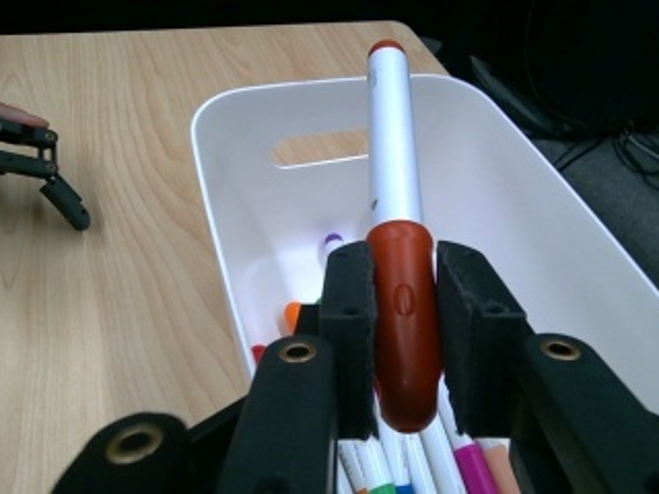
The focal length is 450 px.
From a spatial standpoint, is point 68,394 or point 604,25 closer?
point 68,394

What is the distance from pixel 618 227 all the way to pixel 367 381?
1.587 m

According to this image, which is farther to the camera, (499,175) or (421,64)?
(421,64)

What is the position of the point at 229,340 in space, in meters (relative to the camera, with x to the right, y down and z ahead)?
(-0.068, 0.065, 0.315)

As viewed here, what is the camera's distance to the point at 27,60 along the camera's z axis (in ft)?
1.521

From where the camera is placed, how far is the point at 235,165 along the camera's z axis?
0.929 feet

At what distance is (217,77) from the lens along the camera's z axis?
0.488m

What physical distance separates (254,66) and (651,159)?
171.1cm

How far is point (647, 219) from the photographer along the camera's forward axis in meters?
1.400

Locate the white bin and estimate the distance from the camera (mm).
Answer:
[592,270], 219 mm

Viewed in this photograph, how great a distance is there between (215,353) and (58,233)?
15.5cm

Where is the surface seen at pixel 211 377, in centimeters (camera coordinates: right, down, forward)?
(-7.6, 8.5, 29.8)

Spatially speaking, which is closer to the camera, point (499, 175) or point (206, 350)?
point (499, 175)

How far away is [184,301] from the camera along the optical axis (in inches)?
12.95

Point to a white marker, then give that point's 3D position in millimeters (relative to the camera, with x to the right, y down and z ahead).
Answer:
[394, 186], at (18, -17, 125)

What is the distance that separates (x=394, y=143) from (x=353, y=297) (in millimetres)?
74

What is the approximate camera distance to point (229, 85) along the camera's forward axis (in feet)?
1.585

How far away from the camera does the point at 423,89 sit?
0.276 m

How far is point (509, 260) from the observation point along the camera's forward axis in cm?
26.8
